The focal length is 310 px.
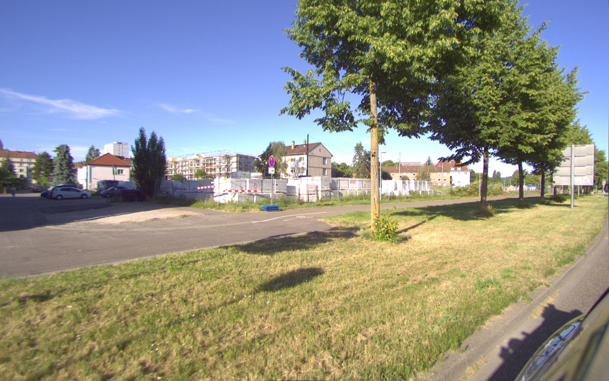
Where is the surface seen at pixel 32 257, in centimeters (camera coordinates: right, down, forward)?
(-553, 140, 650)

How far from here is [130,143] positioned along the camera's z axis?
2772 centimetres

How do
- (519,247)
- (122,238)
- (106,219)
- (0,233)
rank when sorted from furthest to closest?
(106,219)
(0,233)
(122,238)
(519,247)

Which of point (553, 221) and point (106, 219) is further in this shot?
point (106, 219)

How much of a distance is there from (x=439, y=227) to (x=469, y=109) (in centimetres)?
651

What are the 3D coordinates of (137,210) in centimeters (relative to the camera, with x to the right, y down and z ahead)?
(-919, 125, 1781)

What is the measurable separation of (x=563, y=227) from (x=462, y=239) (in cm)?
475

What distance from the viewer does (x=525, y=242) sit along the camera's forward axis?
8.12 metres

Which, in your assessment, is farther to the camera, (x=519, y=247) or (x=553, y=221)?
(x=553, y=221)

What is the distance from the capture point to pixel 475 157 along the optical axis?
17.4 meters

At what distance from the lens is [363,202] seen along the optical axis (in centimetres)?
2451

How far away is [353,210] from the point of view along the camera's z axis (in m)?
18.5

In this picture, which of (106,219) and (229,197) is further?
(229,197)

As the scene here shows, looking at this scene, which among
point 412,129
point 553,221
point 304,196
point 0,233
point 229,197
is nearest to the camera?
point 412,129

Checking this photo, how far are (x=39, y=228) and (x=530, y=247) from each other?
15847mm

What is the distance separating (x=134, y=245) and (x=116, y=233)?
133 inches

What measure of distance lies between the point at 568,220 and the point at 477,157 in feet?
18.8

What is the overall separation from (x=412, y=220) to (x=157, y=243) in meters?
10.1

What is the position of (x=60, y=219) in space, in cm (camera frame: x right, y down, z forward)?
(-1173, 155, 1539)

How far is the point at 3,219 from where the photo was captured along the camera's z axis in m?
15.7

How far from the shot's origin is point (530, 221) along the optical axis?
12.8 m

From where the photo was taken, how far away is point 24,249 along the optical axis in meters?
7.51

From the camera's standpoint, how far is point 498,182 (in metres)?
59.4
